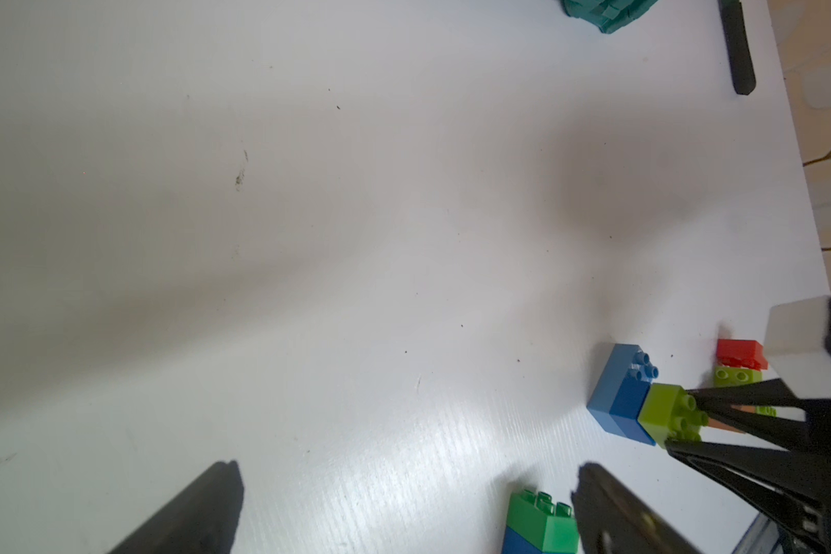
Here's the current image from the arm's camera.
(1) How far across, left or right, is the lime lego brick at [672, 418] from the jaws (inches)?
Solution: right: 7.1
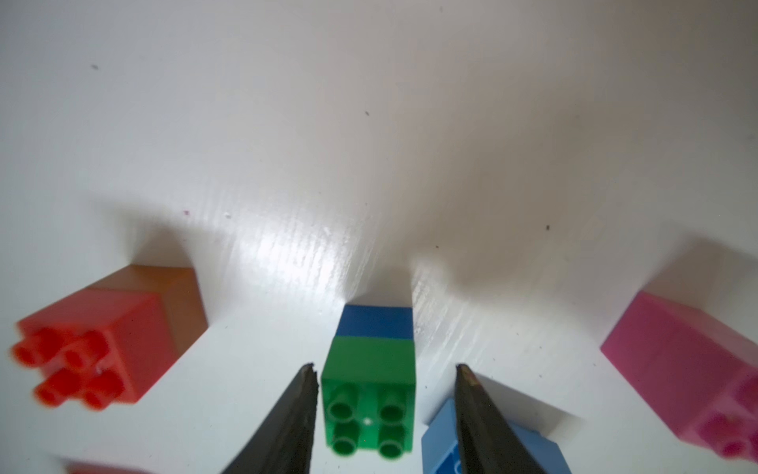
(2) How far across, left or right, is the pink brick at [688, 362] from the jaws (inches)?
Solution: right: 4.2
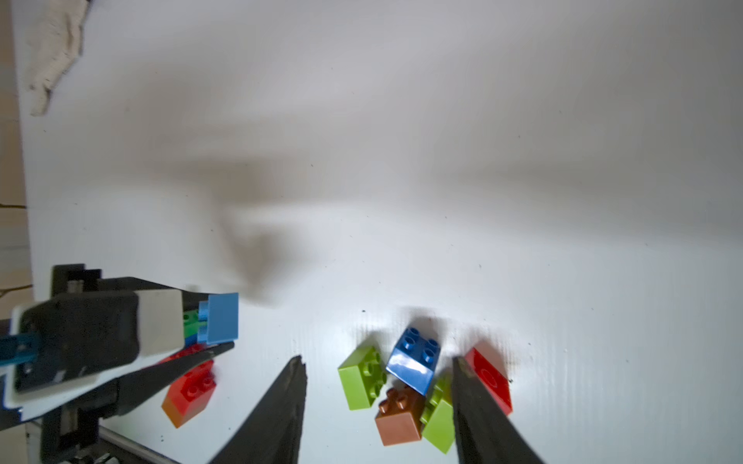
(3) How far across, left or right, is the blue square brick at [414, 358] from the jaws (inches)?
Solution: right: 1.0
